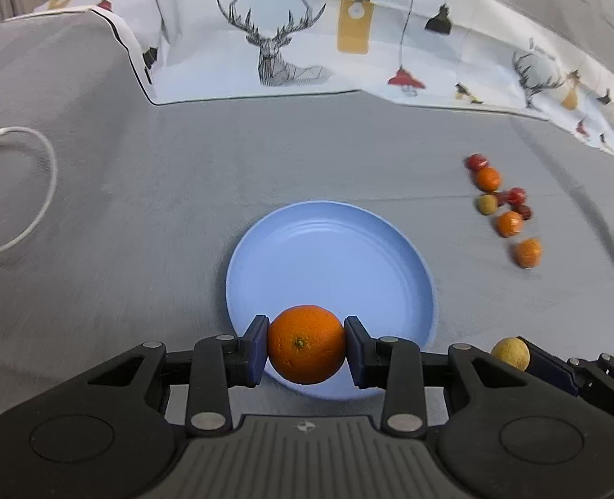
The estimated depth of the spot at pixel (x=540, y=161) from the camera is 51 centimeters.
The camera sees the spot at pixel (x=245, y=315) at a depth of 28 centimeters.
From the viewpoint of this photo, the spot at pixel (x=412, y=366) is 8 centimeters away.
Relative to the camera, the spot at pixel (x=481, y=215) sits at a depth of 41 centimeters.
